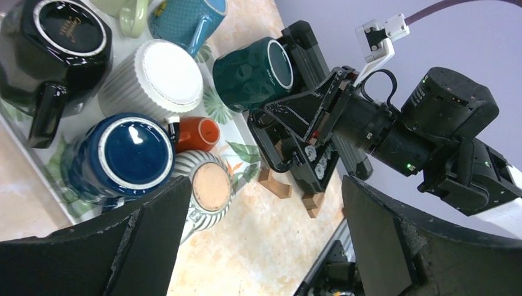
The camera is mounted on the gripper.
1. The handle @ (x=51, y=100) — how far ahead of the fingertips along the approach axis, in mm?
89 mm
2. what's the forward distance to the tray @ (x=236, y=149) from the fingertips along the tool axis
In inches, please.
9.0 in
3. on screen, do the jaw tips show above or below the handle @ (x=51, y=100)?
below
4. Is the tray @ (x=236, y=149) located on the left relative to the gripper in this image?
yes
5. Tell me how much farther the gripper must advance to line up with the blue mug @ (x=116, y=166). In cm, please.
5.8 cm
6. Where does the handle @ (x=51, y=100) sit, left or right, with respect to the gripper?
left
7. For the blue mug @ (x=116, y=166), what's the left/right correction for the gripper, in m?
0.133 m to the left
